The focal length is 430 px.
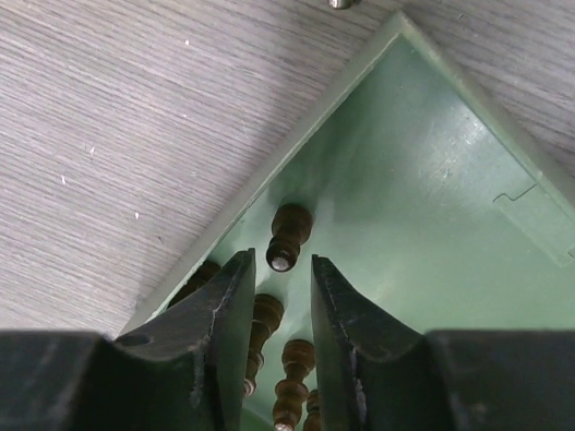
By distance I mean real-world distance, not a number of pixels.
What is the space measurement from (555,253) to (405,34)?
9.9 cm

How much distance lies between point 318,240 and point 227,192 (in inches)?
1.62

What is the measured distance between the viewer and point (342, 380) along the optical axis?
69 millimetres

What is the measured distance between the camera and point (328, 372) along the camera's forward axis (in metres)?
0.089

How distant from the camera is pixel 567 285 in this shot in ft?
0.532

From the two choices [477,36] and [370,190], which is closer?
[477,36]

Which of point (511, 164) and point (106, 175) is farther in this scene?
point (106, 175)

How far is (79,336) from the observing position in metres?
0.035

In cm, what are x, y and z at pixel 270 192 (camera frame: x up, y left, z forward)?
(0.9, 0.7, 16.5)

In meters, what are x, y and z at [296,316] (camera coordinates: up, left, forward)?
(-0.047, -0.004, 0.197)

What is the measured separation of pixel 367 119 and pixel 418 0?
0.126 ft

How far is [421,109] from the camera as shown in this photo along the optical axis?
0.456 ft

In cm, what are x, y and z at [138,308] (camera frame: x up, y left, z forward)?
(-4.7, 7.5, 21.4)

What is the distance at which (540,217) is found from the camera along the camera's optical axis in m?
0.151

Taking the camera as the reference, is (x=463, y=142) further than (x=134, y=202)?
No

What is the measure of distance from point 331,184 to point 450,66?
0.056 meters

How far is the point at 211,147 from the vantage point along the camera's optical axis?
16.2cm

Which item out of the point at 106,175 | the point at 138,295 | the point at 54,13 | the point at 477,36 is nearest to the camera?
the point at 477,36

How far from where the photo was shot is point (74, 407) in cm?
3.3

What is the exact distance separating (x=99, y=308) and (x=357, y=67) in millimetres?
177

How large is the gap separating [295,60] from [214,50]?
0.028 m

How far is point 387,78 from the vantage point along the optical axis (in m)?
0.136

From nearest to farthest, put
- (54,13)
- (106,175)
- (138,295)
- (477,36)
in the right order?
(477,36)
(54,13)
(106,175)
(138,295)
